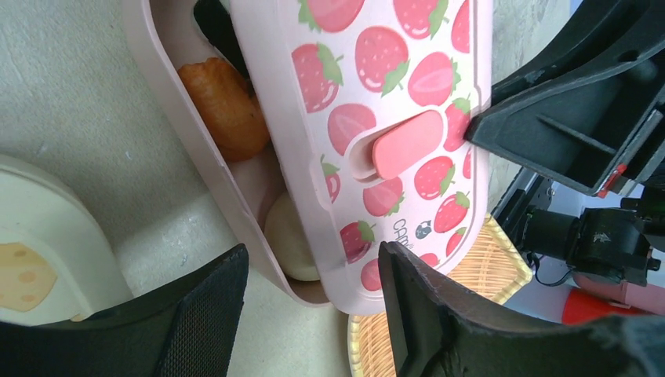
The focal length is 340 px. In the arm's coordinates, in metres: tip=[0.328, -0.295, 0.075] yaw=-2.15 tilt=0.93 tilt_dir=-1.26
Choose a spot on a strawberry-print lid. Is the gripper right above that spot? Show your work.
Strawberry-print lid: at (370, 68)
Going straight down, the gripper lands at: (319, 246)
Error right in the picture: about 0.002 m
Error up in the picture: about 0.072 m
Picture right, in the arm's axes = (cos(yaw), sin(yaw)) = (cos(-2.15), sin(-2.15)) = (-0.547, -0.837)
Picture up, in the arm's axes = (-sin(yaw), cos(yaw)) = (0.837, -0.547)
Move = error right * picture right + error up * picture up = 0.002 * (-0.547, -0.837) + 0.072 * (0.837, -0.547) = (0.059, -0.041) m
Goal = tip + move = (0.328, -0.295) + (0.059, -0.041) = (0.387, -0.336) m
Length of the move = sqrt(0.059^2 + (-0.041)^2) = 0.072 m
Lined up (within 0.02 m)? 0.072 >= 0.02, so no
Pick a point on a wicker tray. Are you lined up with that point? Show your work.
Wicker tray: at (492, 272)
Going straight down, the gripper lands at: (319, 246)
Error right in the picture: about 0.255 m
Error up in the picture: about -0.095 m
Picture right, in the arm's axes = (cos(yaw), sin(yaw)) = (cos(-2.15), sin(-2.15)) = (-0.547, -0.837)
Picture up, in the arm's axes = (-sin(yaw), cos(yaw)) = (0.837, -0.547)
Move = error right * picture right + error up * picture up = 0.255 * (-0.547, -0.837) + (-0.095) * (0.837, -0.547) = (-0.219, -0.161) m
Goal = tip + move = (0.328, -0.295) + (-0.219, -0.161) = (0.109, -0.456) m
Length of the move = sqrt((-0.219)^2 + (-0.161)^2) = 0.272 m
Lined up (within 0.02 m)? 0.272 >= 0.02, so no
